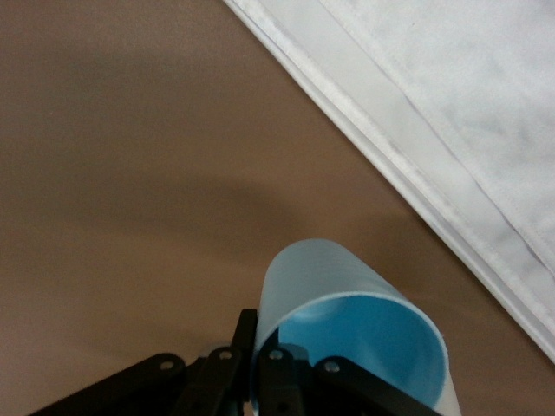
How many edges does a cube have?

A cube has 12 edges.

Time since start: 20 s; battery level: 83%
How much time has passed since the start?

20 seconds

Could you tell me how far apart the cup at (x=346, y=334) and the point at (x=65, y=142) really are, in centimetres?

25.7 centimeters

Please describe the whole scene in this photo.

A black gripper at the bottom of the photo is holding a pale cup with a blue inside. Behind it is a plain brown surface, and a white cloth with a stitched edge covers the upper right corner.

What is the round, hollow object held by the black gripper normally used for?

It looks like a cup, which is normally used for holding drinks.

